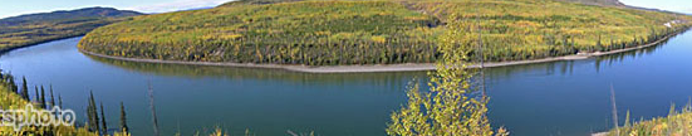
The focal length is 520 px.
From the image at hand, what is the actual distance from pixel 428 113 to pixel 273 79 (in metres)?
43.8

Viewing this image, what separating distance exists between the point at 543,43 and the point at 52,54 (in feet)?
235

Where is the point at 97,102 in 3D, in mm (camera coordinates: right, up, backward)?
(-18407, -2577, -40085)

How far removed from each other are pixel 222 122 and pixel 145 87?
789 inches

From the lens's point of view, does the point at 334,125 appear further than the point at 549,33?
No

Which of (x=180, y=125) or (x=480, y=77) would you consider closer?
(x=480, y=77)

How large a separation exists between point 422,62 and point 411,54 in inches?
71.9

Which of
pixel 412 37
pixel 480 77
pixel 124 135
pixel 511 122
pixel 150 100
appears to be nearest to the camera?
pixel 480 77

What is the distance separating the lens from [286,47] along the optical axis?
6693cm

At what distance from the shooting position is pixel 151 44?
260 feet

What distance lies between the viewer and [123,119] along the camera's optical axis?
28.4m

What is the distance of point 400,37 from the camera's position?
68263 mm

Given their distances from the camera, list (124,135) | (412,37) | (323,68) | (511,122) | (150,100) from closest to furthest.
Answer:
1. (124,135)
2. (511,122)
3. (150,100)
4. (323,68)
5. (412,37)

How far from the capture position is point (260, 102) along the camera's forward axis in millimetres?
38405

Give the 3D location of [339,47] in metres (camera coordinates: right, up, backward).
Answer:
(-0.66, 2.52, -63.70)

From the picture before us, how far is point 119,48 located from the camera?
3148 inches

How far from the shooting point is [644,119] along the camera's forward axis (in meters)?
30.0

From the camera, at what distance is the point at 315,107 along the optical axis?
116 ft

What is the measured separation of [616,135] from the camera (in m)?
22.5

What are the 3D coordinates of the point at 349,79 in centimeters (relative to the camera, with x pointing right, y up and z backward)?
(43, -111, -4893)

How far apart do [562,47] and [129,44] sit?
61.7 metres

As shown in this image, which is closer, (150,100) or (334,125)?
(334,125)

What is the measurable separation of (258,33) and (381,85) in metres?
39.9
